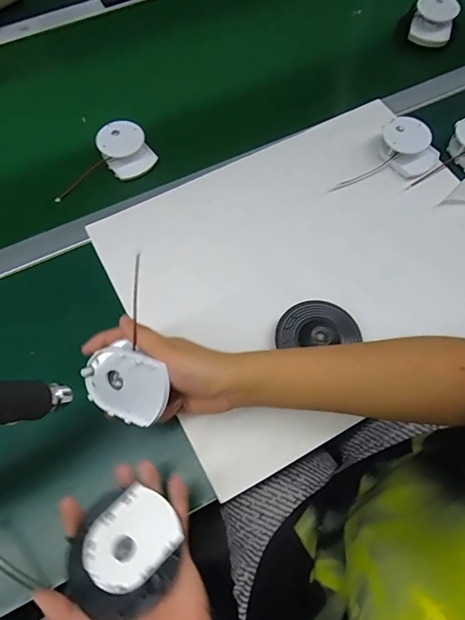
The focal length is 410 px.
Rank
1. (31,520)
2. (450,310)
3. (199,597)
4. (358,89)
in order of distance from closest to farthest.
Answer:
(199,597)
(31,520)
(450,310)
(358,89)

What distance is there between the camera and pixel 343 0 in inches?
34.05

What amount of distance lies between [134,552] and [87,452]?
7.05 inches

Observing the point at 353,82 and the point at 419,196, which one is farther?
the point at 353,82

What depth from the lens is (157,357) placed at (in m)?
0.359

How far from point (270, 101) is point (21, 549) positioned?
1167 millimetres

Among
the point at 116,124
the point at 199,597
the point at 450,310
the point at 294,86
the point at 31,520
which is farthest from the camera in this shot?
the point at 294,86

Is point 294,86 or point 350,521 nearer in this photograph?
point 350,521

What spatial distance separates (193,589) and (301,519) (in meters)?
0.229

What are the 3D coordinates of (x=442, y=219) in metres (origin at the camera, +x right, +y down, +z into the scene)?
(0.291, -0.125, 0.579)

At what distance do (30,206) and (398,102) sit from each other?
2.711 ft

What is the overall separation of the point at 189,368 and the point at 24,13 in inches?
30.64

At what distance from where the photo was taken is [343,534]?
1.493ft

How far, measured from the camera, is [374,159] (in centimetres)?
59.2

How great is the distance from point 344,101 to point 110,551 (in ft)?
3.476

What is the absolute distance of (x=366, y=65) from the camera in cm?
91.2

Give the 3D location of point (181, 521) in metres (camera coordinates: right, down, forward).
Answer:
(-0.043, 0.179, 0.347)

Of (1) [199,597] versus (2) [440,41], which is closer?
(1) [199,597]

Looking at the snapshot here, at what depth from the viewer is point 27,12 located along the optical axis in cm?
74.3

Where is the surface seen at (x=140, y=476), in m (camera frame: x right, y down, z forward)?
(-0.082, 0.149, 0.365)

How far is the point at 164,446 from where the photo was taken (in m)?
0.503

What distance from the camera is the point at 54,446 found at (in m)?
0.472

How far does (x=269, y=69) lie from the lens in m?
1.112
